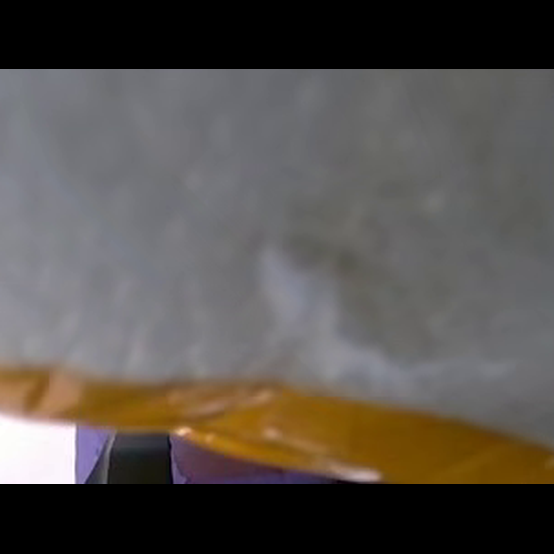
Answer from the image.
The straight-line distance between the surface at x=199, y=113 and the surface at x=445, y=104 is 16 mm.
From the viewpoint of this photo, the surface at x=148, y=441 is 72 mm away.
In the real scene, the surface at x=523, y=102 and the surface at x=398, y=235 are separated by 12 mm, point to point.
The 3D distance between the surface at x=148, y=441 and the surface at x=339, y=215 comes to 33 mm.
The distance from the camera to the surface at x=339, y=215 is 54 mm.
